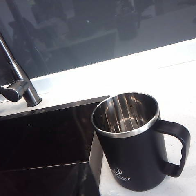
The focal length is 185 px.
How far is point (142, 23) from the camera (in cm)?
50.9
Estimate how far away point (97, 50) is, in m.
0.562
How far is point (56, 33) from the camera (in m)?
0.546
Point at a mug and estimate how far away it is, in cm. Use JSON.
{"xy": [132, 141], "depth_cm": 20.0}
